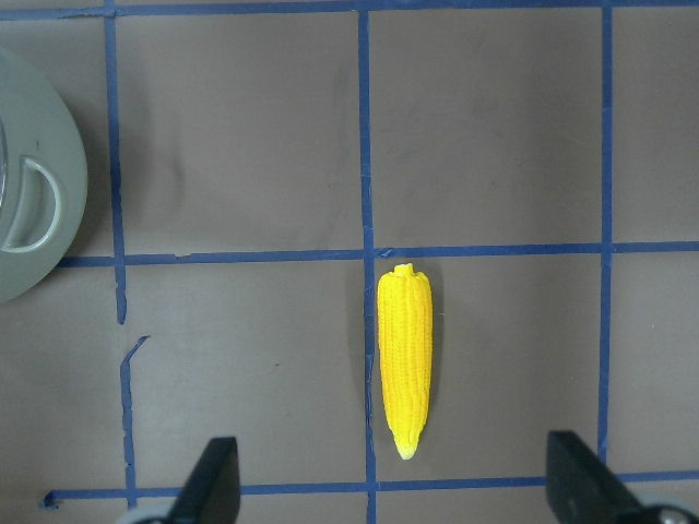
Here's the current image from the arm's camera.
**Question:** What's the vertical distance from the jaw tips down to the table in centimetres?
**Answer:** The drop is 34.1 cm.

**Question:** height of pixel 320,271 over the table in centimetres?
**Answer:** It's 0.0 cm up.

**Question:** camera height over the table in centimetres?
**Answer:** The camera is at 49.7 cm.

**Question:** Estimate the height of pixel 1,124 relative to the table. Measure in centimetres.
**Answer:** Its height is 13.4 cm.

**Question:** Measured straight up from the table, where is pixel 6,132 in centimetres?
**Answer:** Its height is 13.1 cm.

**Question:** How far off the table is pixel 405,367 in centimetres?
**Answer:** It's 4.3 cm up.

